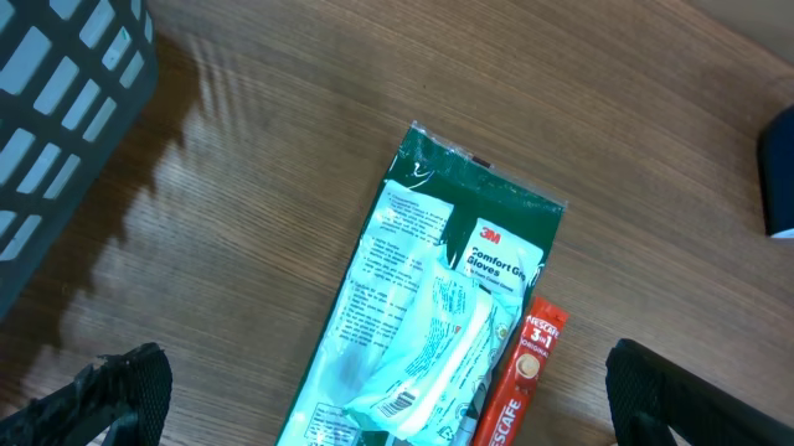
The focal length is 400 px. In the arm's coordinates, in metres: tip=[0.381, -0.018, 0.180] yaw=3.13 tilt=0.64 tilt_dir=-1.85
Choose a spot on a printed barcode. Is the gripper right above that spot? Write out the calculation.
Printed barcode: at (390, 409)
Going straight down, the gripper lands at: (343, 314)
Offset right in the picture ≈ 0.028 m
Offset up in the picture ≈ -0.055 m
Picture right, in the arm's axes = (cos(yaw), sin(yaw)) = (cos(3.13), sin(3.13)) = (-1.000, 0.012)
Picture up, in the arm's axes = (-sin(yaw), cos(yaw)) = (-0.012, -1.000)
Move = offset right × picture right + offset up × picture up = 0.028 × (-1.000, 0.012) + (-0.055) × (-0.012, -1.000) = (-0.027, 0.055) m
New position = tip + move = (0.381, -0.018) + (-0.027, 0.055) = (0.354, 0.037) m
Length of the move = √((-0.027)² + 0.055²) = 0.061 m
Lined up (within 0.02 m)? 0.061 ≥ 0.02, so no
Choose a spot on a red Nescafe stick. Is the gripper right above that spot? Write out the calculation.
Red Nescafe stick: at (500, 420)
Going straight down, the gripper lands at: (343, 314)
Offset right in the picture ≈ 0.114 m
Offset up in the picture ≈ -0.075 m
Picture right, in the arm's axes = (cos(yaw), sin(yaw)) = (cos(3.13), sin(3.13)) = (-1.000, 0.012)
Picture up, in the arm's axes = (-sin(yaw), cos(yaw)) = (-0.012, -1.000)
Move = offset right × picture right + offset up × picture up = 0.114 × (-1.000, 0.012) + (-0.075) × (-0.012, -1.000) = (-0.113, 0.076) m
New position = tip + move = (0.381, -0.018) + (-0.113, 0.076) = (0.268, 0.058) m
Length of the move = √((-0.113)² + 0.076²) = 0.136 m
Lined up (within 0.02 m)? 0.136 ≥ 0.02, so no
